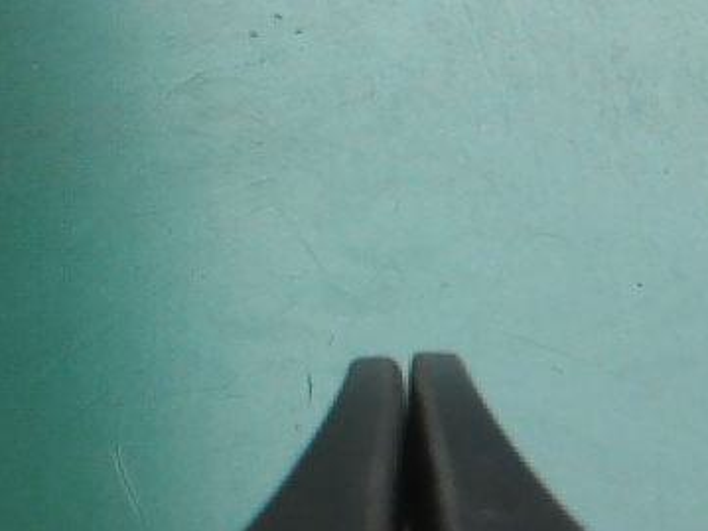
sensor-to-teal-green cover @ (174,42) distance	0.352 metres
point (259,151) compared to point (60,510), nearer	Point (60,510)
point (460,2) depth estimate	0.378 metres
point (306,316) observed depth	0.300 metres
farther from camera (point (620,133) vs point (223,314))	Point (620,133)
point (426,143) depth from viewpoint	0.339 metres
